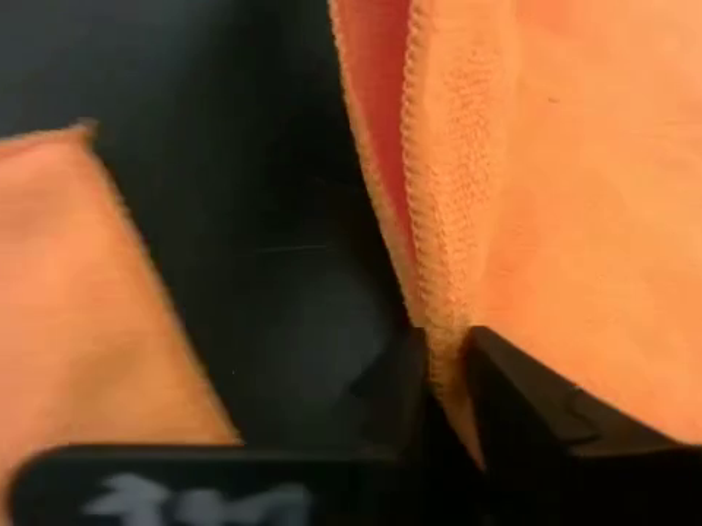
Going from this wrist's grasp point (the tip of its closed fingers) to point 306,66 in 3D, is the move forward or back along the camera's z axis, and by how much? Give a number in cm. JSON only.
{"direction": "forward", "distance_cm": 3.6}

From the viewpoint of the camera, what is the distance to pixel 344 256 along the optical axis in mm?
118

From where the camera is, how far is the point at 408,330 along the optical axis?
10.2 cm

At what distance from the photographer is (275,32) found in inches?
5.81

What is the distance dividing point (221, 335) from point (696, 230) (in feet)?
0.42

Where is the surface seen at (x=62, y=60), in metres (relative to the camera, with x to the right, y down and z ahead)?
(-0.075, -0.053, 0.133)

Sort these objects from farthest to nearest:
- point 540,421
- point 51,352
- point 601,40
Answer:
point 601,40 → point 51,352 → point 540,421

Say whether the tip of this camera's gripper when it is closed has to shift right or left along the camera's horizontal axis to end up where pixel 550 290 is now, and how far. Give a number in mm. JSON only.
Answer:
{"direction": "right", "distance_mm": 27}

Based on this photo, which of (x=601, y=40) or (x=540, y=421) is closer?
(x=540, y=421)

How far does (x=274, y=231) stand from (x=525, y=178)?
0.219ft

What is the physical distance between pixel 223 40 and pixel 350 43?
0.195ft

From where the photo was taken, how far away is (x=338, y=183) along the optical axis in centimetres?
12.7

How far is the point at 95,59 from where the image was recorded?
13.4 cm

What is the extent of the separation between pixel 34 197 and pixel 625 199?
5.74 inches

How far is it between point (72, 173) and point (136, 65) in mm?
38

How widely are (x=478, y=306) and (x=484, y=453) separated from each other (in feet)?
0.11

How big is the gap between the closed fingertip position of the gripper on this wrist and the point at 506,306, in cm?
1.8

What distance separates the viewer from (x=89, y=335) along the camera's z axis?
94 mm

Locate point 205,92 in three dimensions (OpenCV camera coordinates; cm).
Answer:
(-3.9, -4.7, 13.4)

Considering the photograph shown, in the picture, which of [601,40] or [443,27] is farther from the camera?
[601,40]

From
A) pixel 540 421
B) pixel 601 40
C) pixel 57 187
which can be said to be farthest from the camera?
pixel 601 40

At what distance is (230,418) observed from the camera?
9.7cm

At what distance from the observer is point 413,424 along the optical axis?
67mm

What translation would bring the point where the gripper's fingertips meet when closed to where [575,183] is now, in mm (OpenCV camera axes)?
(39, -41, 16)

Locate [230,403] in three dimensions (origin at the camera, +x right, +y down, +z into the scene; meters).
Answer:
(-0.024, 0.029, 0.099)

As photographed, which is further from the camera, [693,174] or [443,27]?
[693,174]

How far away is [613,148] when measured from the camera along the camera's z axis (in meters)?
0.13
